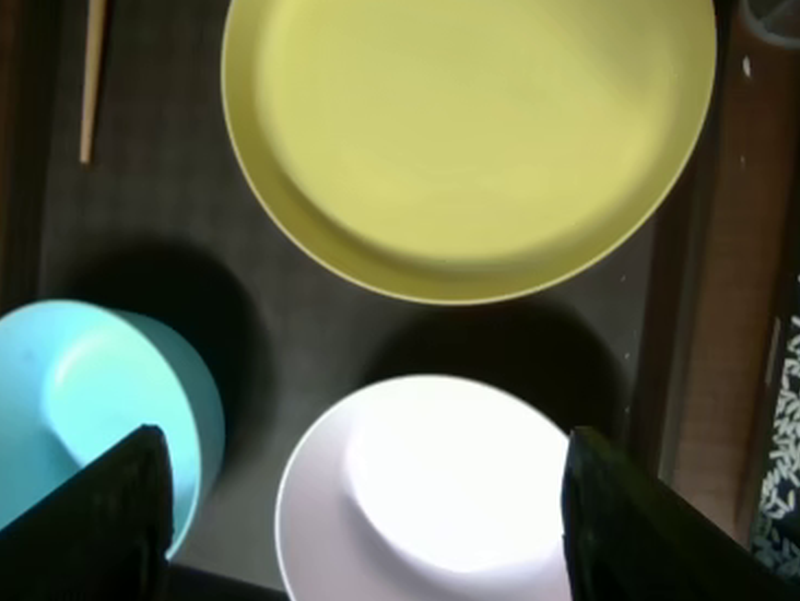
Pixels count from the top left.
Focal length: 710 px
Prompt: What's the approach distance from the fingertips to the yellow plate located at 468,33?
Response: about 9 in

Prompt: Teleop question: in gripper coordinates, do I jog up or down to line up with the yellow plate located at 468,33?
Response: up

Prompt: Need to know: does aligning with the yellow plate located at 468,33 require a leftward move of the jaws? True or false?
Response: false

